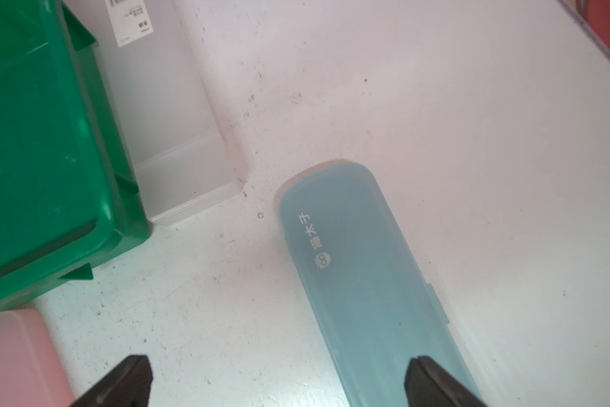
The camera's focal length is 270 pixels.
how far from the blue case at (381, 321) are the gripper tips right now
10.9 centimeters
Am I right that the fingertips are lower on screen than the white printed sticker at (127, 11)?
yes
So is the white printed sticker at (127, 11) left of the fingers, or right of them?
left
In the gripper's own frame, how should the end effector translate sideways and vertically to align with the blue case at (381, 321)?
right: 6.4 centimeters / down: 5.1 centimeters
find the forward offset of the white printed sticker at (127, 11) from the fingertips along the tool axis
23.9 centimeters
